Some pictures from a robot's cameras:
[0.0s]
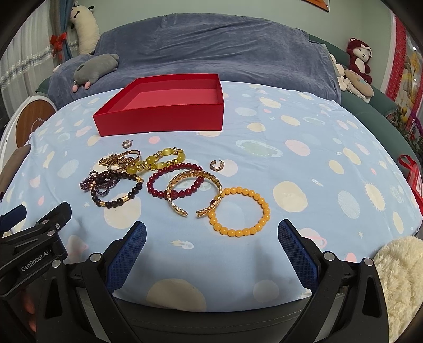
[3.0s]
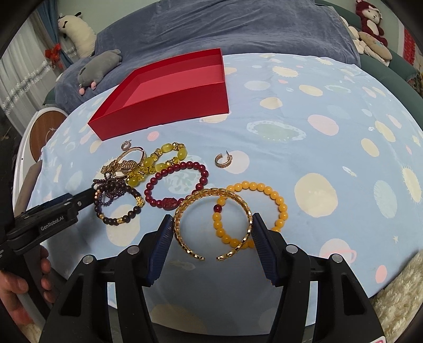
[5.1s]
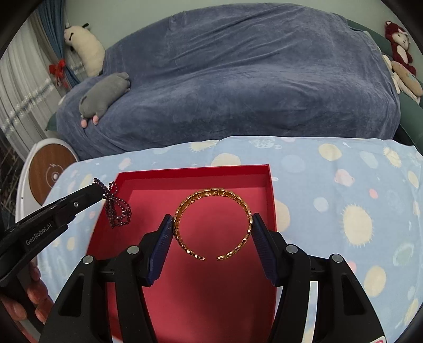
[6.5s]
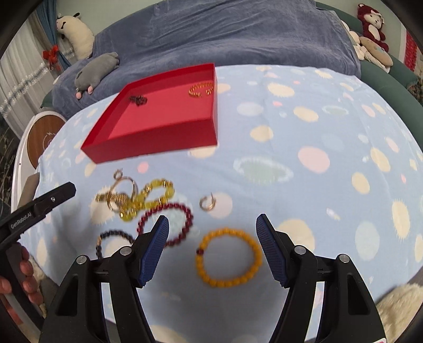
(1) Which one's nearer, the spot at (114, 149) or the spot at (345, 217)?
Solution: spot at (345, 217)
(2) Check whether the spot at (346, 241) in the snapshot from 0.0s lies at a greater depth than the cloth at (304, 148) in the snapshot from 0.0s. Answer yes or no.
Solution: No.
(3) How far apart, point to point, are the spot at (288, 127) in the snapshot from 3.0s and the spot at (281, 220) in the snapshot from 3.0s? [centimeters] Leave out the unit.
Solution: 12.0
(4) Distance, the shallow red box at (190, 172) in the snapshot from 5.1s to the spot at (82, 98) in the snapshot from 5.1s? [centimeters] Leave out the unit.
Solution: 107.4
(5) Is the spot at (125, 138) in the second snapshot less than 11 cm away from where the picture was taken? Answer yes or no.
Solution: No.
